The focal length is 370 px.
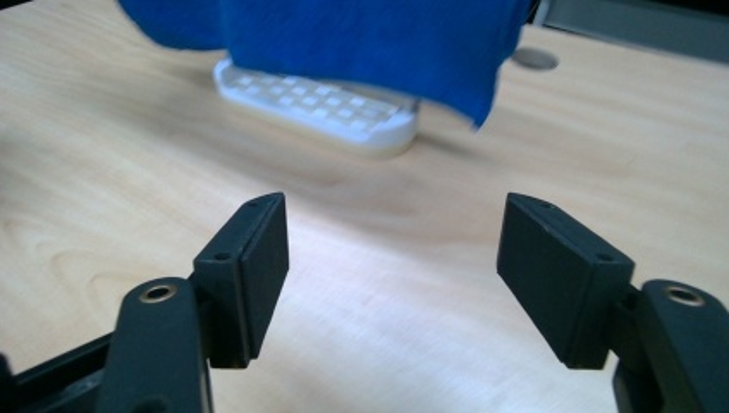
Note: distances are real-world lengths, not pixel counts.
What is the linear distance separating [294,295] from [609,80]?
0.351 metres

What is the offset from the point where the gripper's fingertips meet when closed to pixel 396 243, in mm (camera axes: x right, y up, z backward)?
(10, -12, -100)

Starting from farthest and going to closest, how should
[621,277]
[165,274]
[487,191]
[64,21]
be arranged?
1. [64,21]
2. [487,191]
3. [165,274]
4. [621,277]

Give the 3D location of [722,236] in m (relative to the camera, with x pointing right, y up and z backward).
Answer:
(0.215, -0.017, -0.221)

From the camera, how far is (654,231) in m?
0.223

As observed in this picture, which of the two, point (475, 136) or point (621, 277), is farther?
point (475, 136)

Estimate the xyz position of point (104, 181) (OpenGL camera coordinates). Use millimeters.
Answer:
(-169, 17, -242)

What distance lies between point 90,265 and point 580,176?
0.305 metres

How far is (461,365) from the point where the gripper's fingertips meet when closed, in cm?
9.1

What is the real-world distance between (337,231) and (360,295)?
43 mm

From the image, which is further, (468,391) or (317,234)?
(317,234)

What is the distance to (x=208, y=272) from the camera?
0.071 m

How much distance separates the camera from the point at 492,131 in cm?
28.7

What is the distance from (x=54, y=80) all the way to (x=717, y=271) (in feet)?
1.652

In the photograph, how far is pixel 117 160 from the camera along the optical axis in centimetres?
25.4

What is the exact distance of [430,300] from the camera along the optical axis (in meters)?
0.189

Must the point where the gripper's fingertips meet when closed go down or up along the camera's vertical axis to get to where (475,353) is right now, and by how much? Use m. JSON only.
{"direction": "down", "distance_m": 0.059}

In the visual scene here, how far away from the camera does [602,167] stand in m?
0.261

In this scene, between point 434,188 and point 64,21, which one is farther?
point 64,21

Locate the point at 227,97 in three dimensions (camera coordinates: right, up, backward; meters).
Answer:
(-0.104, 0.085, -0.285)

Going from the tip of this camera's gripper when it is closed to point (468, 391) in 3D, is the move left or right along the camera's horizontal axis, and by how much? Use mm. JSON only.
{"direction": "right", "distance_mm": 37}

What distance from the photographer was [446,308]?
186 millimetres

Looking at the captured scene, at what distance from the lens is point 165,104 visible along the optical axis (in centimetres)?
30.3

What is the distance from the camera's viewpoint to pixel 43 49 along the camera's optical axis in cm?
36.3

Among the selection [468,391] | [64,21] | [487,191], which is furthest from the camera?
[64,21]

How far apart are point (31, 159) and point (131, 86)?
10.0cm

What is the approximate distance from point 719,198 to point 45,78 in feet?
1.740
